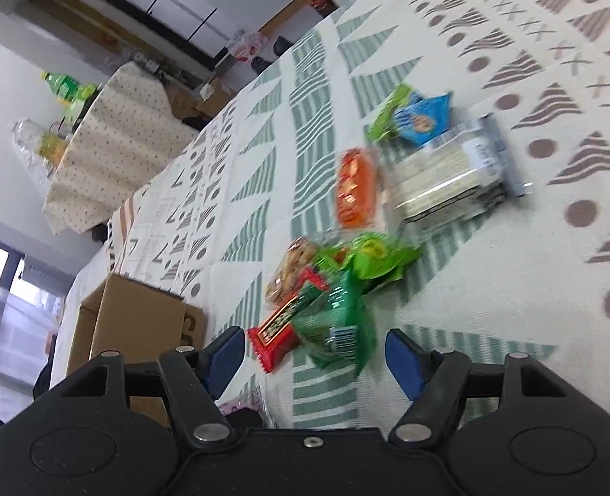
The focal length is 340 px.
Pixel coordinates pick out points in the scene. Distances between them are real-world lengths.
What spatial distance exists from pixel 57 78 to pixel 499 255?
4.140 feet

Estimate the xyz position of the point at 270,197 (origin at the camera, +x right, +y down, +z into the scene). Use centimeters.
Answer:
(-3.3, -4.8, 32.4)

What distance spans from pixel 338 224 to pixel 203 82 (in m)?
3.367

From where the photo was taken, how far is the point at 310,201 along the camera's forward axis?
27.5 cm

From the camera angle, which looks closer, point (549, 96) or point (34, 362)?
point (549, 96)

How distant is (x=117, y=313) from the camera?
241 millimetres

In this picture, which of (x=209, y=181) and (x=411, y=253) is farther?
(x=209, y=181)

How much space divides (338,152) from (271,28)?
2.564 m

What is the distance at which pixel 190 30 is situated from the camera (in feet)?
8.726

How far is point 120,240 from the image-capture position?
76.4cm

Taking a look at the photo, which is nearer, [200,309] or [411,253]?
[411,253]

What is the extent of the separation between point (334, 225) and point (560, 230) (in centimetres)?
15.0

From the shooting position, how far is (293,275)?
8.96 inches

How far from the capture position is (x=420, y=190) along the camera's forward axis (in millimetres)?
169

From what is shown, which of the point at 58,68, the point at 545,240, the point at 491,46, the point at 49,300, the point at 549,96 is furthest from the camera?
the point at 49,300

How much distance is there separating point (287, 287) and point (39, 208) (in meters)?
1.895

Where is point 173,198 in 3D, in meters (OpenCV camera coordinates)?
(-0.241, -0.090, 0.595)

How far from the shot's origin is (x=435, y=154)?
0.175 metres

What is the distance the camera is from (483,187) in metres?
0.146

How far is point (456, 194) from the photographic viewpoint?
154mm

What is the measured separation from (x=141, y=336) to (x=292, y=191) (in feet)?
0.590

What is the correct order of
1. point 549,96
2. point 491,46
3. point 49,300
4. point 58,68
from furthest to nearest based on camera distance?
point 49,300, point 58,68, point 491,46, point 549,96

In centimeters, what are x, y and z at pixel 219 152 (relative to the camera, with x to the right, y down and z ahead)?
(-13.0, -14.5, 49.8)
